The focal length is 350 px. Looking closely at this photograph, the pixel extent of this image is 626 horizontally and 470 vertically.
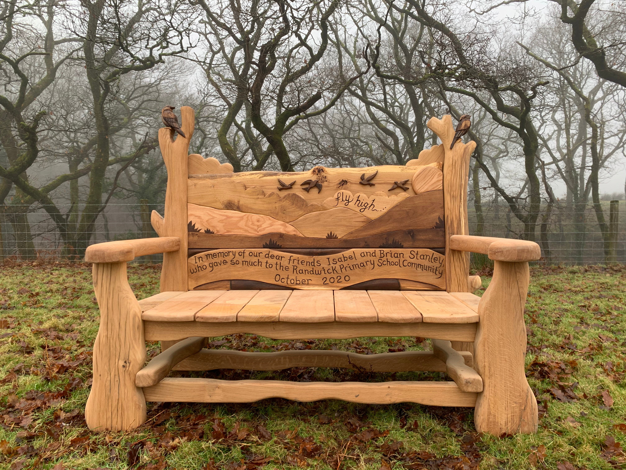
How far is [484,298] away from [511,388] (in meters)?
0.43

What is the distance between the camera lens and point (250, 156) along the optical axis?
9.73 m

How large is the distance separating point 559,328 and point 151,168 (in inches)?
413

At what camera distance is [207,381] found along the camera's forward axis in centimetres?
179

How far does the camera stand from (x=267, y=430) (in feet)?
5.86

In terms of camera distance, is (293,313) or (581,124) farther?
(581,124)

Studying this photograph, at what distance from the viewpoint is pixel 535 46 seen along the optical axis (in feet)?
32.3

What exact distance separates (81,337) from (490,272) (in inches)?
249

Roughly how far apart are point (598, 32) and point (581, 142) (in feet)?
11.4

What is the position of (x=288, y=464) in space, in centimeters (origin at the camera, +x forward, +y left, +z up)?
(153, 11, -100)

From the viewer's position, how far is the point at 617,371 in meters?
2.43

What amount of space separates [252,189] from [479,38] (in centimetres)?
666

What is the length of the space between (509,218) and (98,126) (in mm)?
10657

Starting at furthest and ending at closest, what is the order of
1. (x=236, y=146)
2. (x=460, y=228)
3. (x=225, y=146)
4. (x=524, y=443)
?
(x=236, y=146) > (x=225, y=146) > (x=460, y=228) > (x=524, y=443)

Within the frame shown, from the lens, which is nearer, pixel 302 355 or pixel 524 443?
pixel 524 443

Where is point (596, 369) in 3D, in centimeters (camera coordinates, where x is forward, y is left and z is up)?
(247, -199, -94)

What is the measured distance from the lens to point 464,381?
1656mm

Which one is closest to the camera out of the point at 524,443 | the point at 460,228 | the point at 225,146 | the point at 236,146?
the point at 524,443

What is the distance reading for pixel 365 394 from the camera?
5.70 feet

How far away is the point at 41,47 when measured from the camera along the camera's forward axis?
937cm

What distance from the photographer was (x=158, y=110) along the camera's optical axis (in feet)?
34.8

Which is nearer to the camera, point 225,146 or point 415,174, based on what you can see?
point 415,174

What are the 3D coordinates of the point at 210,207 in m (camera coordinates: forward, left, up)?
(2.36, 0.69, 0.18)
